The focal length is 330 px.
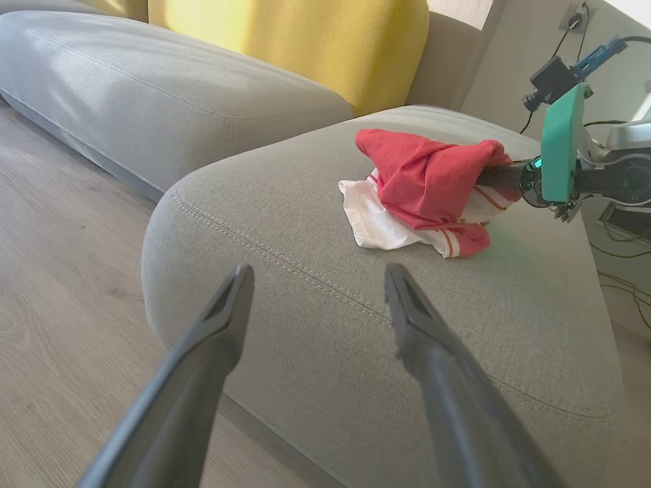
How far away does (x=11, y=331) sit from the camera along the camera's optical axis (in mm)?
541

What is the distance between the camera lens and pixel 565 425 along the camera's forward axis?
252mm

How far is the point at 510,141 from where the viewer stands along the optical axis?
81.4 cm

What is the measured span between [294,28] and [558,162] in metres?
1.035

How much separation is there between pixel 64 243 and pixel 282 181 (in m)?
0.616

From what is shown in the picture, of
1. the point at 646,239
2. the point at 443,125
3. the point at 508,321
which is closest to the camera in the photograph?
the point at 508,321

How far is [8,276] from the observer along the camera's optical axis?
623 mm

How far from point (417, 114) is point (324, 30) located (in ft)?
1.381

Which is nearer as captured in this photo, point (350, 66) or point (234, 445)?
point (234, 445)

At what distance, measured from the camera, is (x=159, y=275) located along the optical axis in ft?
1.313

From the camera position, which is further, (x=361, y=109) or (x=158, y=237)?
(x=361, y=109)

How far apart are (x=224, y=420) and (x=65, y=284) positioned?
421 millimetres

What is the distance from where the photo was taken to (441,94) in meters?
1.176

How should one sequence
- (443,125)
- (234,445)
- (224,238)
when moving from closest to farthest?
1. (224,238)
2. (234,445)
3. (443,125)

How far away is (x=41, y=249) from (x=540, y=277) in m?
0.899

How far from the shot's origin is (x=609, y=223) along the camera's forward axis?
3.745ft

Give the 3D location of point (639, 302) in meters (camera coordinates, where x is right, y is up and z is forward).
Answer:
(1.060, -0.199, 1.082)

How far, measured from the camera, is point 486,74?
1.295 meters

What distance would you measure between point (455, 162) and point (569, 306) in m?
0.183

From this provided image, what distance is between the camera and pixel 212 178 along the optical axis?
40.3cm

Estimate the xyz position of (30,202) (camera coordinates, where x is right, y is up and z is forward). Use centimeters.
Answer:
(-72.9, 10.3, 79.9)

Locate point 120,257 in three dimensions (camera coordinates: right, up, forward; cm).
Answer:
(-44.9, -2.9, 72.4)

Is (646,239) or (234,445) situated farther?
(646,239)
